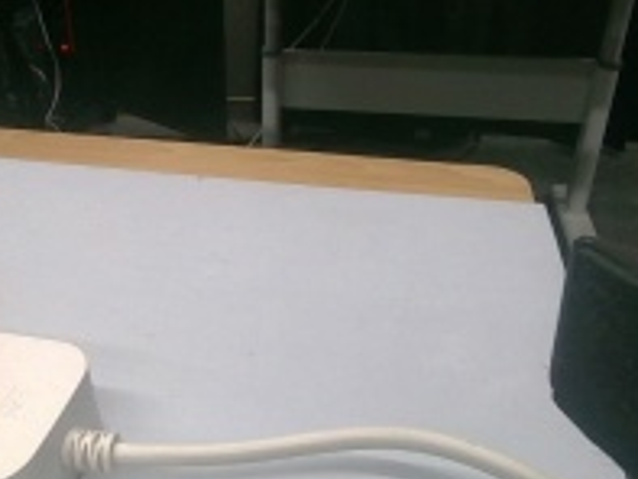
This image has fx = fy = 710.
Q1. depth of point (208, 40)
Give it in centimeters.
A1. Roughly 212.2cm.

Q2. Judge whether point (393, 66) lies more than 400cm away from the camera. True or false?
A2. False.

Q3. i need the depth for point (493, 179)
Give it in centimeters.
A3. Roughly 50.6cm.

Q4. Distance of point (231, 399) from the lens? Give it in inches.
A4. Roughly 10.6in.

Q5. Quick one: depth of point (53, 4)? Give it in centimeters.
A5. Roughly 204.4cm.

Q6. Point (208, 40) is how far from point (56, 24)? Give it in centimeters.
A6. Roughly 47.8cm.

